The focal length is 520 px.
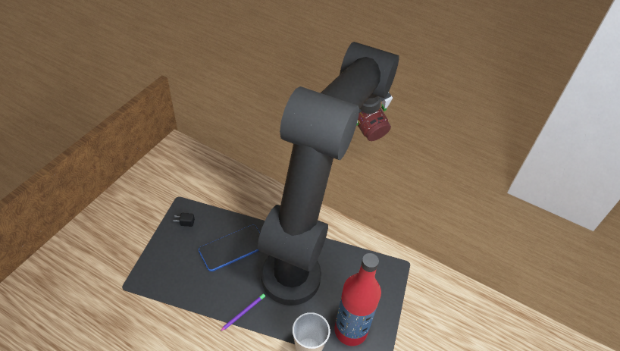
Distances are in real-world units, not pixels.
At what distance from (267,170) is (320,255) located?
3.972 feet

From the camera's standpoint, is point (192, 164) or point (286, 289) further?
point (192, 164)

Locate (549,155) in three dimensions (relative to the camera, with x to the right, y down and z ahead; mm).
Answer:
(1019, -84, 2199)

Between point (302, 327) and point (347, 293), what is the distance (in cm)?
16.0

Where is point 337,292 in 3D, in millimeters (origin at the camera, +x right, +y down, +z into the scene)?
(66, 278, 1232)

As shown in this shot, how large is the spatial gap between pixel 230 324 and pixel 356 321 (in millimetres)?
295

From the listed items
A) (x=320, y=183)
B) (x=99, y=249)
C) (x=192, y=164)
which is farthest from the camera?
(x=192, y=164)

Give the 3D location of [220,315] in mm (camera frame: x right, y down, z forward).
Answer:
(-204, 318, 1177)

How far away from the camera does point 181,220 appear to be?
130.8 centimetres

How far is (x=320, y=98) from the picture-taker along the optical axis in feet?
3.097

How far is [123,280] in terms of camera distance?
122.1cm

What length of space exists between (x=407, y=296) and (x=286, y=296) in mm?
292

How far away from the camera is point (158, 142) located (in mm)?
1509

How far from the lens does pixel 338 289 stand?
1.237 meters

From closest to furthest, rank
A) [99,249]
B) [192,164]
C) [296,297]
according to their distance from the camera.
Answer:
[296,297] → [99,249] → [192,164]

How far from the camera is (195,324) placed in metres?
1.162

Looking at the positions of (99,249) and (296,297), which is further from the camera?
(99,249)

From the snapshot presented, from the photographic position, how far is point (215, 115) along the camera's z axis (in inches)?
105.75

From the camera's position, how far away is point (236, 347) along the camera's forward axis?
44.60 inches

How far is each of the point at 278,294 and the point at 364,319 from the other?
226 millimetres

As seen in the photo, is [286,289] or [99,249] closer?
[286,289]

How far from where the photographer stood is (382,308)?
1211mm

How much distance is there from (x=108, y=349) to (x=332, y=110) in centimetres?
70.7
